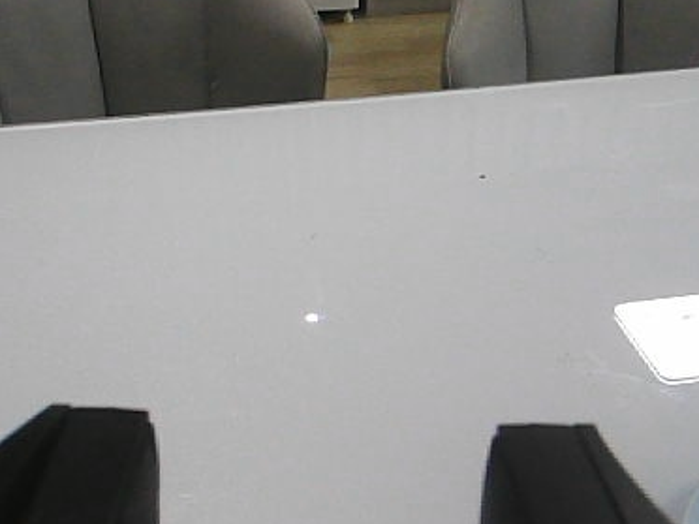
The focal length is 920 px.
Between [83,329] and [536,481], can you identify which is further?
[83,329]

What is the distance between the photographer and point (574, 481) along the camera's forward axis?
10.0 centimetres

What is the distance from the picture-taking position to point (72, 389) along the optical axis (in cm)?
53.7

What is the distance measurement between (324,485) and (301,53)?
26.46 inches

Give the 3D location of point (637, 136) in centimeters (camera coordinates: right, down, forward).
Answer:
(25.3, -11.0, 81.7)

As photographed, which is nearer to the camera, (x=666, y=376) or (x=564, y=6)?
(x=666, y=376)

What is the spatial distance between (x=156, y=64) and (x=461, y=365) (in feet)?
2.29

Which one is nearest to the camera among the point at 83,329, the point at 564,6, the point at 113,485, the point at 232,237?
the point at 113,485

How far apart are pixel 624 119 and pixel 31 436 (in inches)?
31.95

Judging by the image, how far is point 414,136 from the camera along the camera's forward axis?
32.38 inches

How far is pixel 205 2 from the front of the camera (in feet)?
3.54

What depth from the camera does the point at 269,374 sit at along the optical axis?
0.55 metres

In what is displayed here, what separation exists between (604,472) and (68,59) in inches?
42.45

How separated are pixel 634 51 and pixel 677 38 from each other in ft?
0.16

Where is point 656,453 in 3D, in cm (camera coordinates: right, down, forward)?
(16.1, 10.1, 49.0)

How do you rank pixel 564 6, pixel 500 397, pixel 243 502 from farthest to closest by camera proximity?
1. pixel 564 6
2. pixel 500 397
3. pixel 243 502

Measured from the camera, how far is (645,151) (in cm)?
79.2

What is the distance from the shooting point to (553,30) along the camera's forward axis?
3.548 feet

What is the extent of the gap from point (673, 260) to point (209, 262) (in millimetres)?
325

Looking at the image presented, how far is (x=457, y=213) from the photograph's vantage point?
70.6cm

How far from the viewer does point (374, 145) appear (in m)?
0.81

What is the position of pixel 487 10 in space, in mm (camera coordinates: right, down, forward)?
(151, -276, 1019)

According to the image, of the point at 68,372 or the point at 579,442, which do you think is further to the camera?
the point at 68,372
